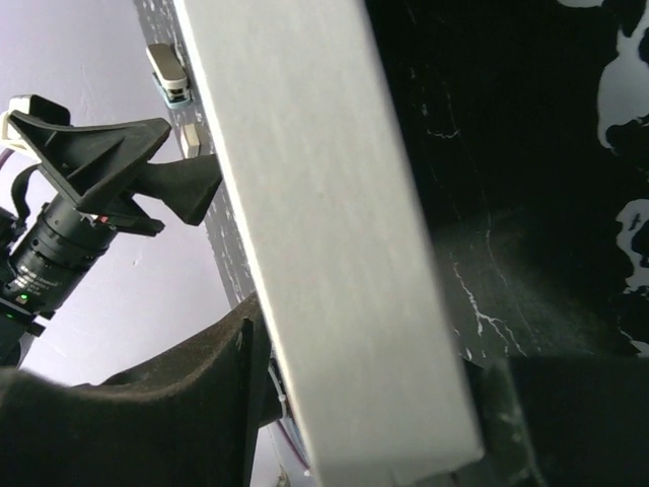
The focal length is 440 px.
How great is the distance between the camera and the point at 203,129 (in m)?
0.530

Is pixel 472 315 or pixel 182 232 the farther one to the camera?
pixel 182 232

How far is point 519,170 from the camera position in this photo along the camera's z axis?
0.393 ft

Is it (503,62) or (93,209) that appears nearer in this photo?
(503,62)

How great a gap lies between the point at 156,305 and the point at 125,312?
4.9cm

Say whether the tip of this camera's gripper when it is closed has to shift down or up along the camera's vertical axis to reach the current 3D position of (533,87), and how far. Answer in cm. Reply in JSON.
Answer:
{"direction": "up", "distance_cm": 5.8}

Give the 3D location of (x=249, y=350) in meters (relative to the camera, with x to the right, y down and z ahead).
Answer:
(-0.018, 0.026, 0.109)

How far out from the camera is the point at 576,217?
10.8 cm

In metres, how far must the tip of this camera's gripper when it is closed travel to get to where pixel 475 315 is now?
0.058

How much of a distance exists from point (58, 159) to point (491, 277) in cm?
31.6

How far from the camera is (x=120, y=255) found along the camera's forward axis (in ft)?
2.412

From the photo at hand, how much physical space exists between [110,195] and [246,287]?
0.273m

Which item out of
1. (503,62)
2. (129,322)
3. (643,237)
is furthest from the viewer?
(129,322)

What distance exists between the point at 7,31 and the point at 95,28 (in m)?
0.131

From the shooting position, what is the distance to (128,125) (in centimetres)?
32.2

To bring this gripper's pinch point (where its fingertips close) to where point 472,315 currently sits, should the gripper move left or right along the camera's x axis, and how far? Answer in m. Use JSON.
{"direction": "right", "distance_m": 0.056}

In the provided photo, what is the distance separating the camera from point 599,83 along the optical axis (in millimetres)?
94

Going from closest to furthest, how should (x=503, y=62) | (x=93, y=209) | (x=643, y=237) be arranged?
(x=643, y=237)
(x=503, y=62)
(x=93, y=209)

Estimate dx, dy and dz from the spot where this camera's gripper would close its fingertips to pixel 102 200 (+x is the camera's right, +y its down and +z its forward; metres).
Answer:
(-0.154, -0.050, 0.167)

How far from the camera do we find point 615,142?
3.71 inches

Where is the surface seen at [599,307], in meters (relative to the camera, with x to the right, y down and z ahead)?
(0.070, 0.016, 0.109)

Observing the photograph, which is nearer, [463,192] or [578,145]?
[578,145]

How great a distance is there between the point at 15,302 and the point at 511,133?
0.409 metres

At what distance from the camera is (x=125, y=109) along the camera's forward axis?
2.537 ft

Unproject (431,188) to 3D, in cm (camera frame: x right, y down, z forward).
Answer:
(3.9, -2.0, 15.8)

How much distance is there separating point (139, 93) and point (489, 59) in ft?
2.589

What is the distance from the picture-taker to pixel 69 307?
703 mm
